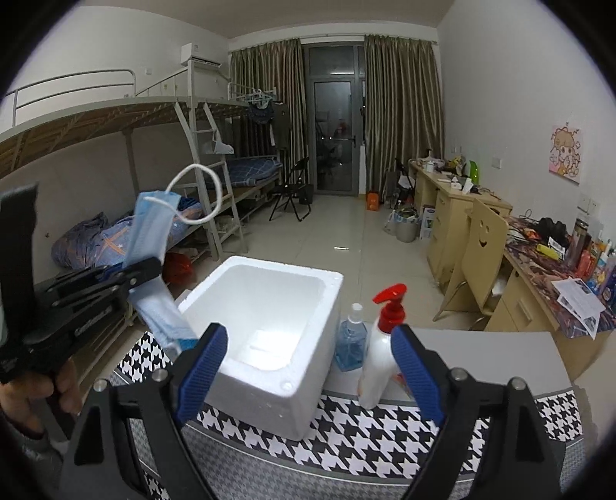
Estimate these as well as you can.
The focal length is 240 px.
measured depth of the spot at pixel (331, 404): 0.30 metres
measured depth of the spot at pixel (473, 164): 1.78 metres
measured depth of the spot at pixel (422, 128): 2.76 metres
measured depth of the spot at pixel (451, 198): 1.36 metres
measured depth of the spot at pixel (200, 272): 1.95 metres
